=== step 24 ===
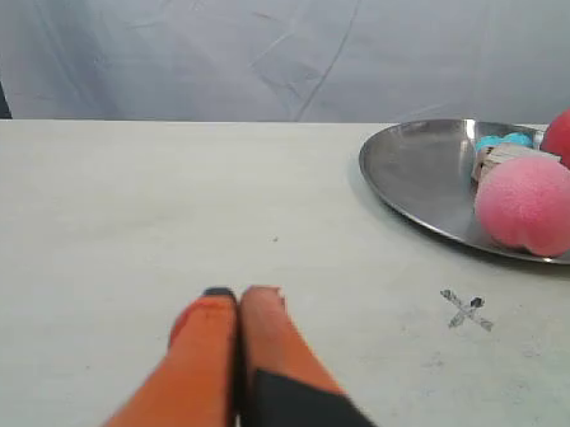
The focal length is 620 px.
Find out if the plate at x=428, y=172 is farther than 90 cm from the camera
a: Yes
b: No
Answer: b: No
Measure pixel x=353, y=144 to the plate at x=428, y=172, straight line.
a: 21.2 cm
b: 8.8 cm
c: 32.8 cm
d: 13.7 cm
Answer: b: 8.8 cm
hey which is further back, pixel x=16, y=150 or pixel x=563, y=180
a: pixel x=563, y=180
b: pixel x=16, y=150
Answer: b: pixel x=16, y=150
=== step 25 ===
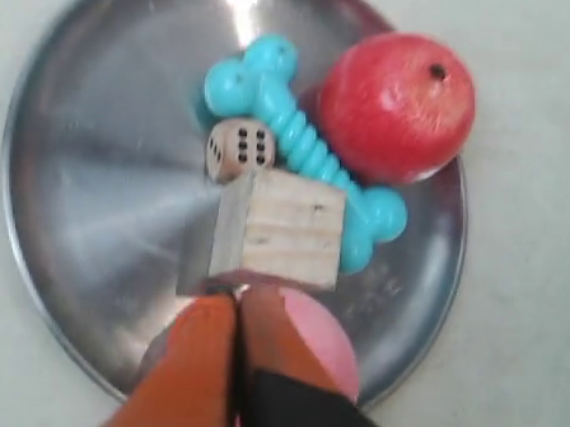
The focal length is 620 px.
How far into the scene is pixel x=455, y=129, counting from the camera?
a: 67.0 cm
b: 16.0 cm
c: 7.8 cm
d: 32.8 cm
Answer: d: 32.8 cm
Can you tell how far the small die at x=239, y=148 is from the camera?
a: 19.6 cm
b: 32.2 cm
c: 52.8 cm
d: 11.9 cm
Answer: b: 32.2 cm
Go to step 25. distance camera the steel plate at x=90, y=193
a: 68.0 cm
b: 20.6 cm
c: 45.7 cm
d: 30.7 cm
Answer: d: 30.7 cm
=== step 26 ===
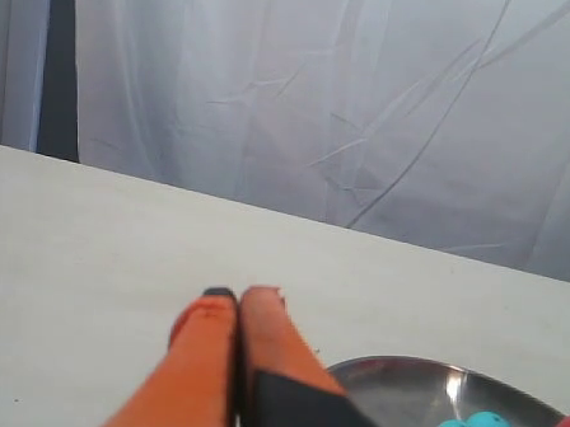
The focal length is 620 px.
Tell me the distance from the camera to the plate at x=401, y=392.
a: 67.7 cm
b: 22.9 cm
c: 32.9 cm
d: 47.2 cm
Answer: d: 47.2 cm
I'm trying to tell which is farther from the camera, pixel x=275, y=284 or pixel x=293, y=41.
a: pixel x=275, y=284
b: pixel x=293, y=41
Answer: b: pixel x=293, y=41
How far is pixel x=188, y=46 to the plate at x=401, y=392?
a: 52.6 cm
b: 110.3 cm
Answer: a: 52.6 cm
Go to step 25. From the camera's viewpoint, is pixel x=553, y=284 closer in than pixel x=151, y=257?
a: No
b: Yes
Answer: a: No
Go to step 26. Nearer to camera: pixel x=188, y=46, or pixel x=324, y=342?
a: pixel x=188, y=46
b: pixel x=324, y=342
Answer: b: pixel x=324, y=342
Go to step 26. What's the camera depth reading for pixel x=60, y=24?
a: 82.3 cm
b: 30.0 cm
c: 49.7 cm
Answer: a: 82.3 cm
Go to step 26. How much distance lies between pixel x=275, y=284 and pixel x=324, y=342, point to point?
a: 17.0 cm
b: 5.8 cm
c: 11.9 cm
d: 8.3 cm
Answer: d: 8.3 cm
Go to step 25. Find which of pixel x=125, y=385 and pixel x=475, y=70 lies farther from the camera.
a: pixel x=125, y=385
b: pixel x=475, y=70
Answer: b: pixel x=475, y=70
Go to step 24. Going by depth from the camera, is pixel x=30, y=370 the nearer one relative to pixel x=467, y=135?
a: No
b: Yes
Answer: b: Yes
